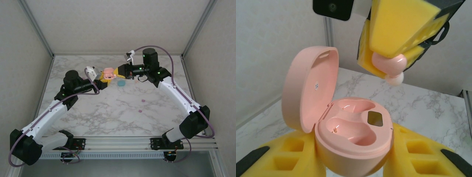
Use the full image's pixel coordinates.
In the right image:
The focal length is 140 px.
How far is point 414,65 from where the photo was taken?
709mm

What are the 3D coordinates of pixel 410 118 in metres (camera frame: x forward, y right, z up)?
(0.524, 0.211, -0.111)

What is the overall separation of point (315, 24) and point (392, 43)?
0.751 meters

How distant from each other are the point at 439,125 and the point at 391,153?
52.8cm

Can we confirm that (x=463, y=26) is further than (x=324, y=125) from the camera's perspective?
Yes

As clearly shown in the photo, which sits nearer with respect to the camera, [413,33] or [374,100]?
[413,33]

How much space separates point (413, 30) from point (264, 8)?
1.928 feet

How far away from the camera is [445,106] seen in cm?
57.5

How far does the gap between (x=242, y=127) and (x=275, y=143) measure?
1.851ft

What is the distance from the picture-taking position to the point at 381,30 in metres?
0.079

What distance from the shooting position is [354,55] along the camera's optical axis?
2.764 ft

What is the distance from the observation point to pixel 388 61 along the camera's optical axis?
8.2 centimetres

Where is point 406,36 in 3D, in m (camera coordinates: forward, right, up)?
(0.077, 0.029, 0.028)

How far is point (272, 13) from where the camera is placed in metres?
0.521

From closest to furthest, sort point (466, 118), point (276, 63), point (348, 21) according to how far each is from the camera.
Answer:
point (466, 118), point (276, 63), point (348, 21)

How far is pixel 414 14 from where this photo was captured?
0.249ft

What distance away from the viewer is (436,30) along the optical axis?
0.102m
